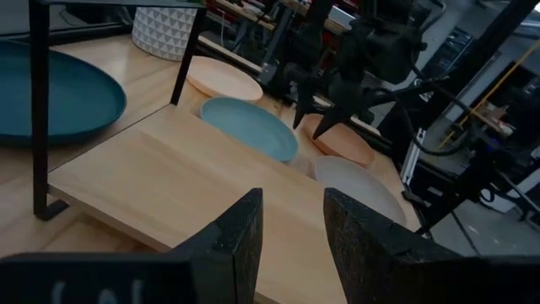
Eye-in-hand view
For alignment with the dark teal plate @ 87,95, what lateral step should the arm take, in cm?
Left 25.4 cm
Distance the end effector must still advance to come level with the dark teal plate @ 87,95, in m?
0.263 m
